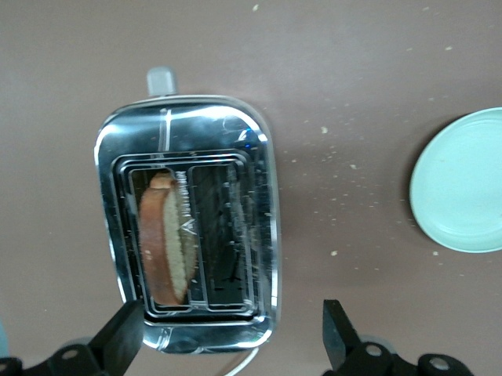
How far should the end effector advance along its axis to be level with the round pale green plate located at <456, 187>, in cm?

25.9 centimetres

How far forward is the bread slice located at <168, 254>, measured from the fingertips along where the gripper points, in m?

0.074 metres

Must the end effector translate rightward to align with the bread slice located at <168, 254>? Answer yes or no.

no

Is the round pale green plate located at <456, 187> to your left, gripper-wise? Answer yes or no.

no

